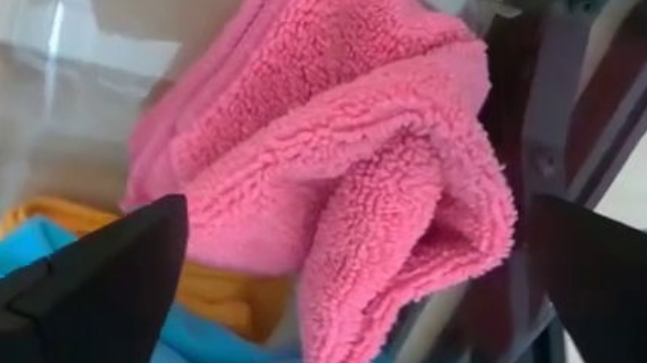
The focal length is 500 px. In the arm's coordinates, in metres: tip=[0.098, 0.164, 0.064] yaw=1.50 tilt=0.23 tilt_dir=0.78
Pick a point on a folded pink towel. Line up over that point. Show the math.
Folded pink towel: pixel (337, 202)
Where the gripper would land: (351, 173)
Gap right in the picture ≈ -0.003 m
Gap up in the picture ≈ -0.010 m
Picture right, in the arm's axes = (cos(yaw), sin(yaw)) = (cos(1.50), sin(1.50)) = (0.071, 0.997)
Picture up, in the arm's axes = (-sin(yaw), cos(yaw)) = (-0.997, 0.071)
Move = gap right · picture right + gap up · picture up = -0.003 · (0.071, 0.997) + (-0.010) · (-0.997, 0.071) = (0.010, -0.004) m
Goal = tip + move = (0.098, 0.164) + (0.010, -0.004) = (0.108, 0.160) m
Length of the move = √(0.010² + (-0.004)²) = 0.011 m
Lined up to begin with (within 0.02 m)? 0.011 < 0.02, so yes
